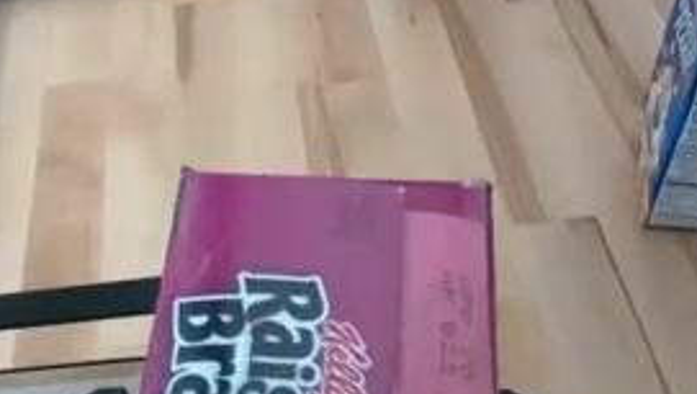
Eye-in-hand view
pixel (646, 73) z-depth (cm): 53
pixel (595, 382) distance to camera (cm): 39
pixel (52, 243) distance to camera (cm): 45
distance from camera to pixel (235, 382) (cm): 9
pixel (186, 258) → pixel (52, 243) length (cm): 38
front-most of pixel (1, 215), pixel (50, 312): pixel (50, 312)
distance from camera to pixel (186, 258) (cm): 10
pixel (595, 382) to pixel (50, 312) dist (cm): 27
